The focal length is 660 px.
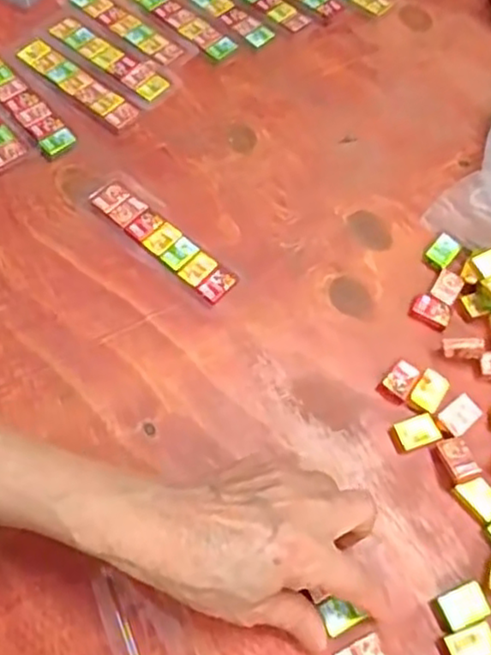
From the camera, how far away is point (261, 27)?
0.562 meters

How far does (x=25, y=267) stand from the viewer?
44.3 cm

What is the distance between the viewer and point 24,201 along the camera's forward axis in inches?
18.14

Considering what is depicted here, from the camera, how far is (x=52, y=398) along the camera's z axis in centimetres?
40.7

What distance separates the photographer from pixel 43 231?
456 mm

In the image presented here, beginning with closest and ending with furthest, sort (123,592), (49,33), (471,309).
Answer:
1. (123,592)
2. (471,309)
3. (49,33)

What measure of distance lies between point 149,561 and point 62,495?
0.051 m

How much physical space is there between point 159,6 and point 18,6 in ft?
0.413

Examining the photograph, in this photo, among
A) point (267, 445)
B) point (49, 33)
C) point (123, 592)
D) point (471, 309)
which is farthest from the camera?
point (49, 33)

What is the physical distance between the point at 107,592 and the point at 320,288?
0.232 m

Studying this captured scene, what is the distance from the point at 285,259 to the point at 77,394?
0.172 meters

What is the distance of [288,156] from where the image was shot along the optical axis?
0.511 meters

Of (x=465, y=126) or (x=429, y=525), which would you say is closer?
(x=429, y=525)

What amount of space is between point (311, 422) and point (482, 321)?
0.138m

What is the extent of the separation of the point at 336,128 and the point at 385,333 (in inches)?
7.13

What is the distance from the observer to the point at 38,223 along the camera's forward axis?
45.7 cm

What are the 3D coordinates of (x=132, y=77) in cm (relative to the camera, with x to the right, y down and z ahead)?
(-9.3, -20.6, 51.9)

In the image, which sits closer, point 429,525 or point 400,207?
point 429,525

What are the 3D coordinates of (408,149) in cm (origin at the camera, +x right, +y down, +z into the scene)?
(13.0, -14.4, 52.8)

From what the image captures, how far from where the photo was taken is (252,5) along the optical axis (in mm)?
577

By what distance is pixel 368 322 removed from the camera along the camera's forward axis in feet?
1.497

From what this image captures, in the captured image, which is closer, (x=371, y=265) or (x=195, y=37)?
(x=371, y=265)

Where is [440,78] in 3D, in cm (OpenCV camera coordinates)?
(17.1, -21.9, 57.0)
